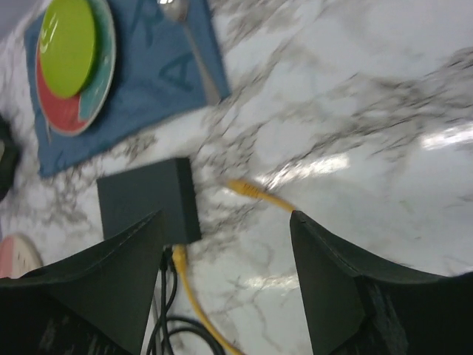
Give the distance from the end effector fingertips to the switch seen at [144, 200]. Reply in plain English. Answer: Distance from the fingertips to the switch seen at [144, 200]: 233 millimeters.
